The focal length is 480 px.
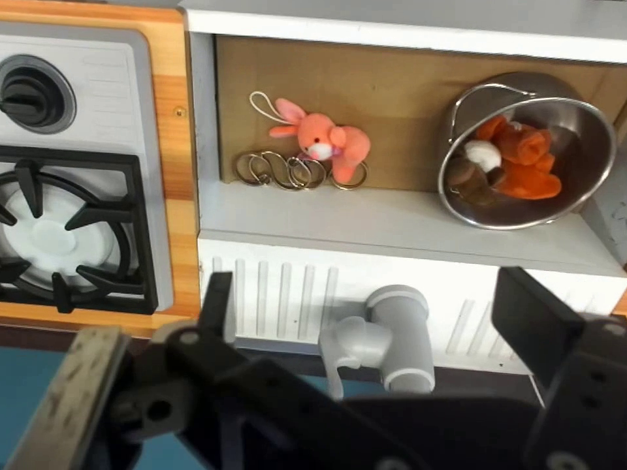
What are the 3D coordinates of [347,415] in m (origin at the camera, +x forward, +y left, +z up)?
(0.079, -0.006, -0.030)

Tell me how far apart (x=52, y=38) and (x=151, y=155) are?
86mm

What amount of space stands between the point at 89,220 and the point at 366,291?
0.696 feet

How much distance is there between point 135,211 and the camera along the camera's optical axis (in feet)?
1.047

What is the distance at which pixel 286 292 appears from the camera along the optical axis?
38.9 cm

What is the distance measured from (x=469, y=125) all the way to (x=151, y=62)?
0.218 metres

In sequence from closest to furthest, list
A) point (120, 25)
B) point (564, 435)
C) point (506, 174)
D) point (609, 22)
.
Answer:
point (564, 435)
point (120, 25)
point (609, 22)
point (506, 174)

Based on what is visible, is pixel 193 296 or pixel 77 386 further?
pixel 193 296

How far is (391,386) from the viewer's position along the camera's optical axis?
322 mm

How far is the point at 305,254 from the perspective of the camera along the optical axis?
366mm

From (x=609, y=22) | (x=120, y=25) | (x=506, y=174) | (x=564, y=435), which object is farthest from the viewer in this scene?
(x=506, y=174)

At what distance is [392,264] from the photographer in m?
0.368

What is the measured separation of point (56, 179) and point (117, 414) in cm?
25.4

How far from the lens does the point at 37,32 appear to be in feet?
0.847

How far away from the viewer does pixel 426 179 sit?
0.422 metres

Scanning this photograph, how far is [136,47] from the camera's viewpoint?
0.873ft

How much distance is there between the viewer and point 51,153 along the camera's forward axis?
0.298m

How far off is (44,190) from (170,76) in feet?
0.386

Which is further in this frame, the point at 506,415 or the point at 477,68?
the point at 477,68

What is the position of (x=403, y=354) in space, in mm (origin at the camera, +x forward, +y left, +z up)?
(332, -61, -82)

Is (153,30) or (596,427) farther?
(153,30)

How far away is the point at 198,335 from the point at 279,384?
0.106ft

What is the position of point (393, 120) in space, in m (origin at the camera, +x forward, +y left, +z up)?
(0.393, -0.064, 0.093)
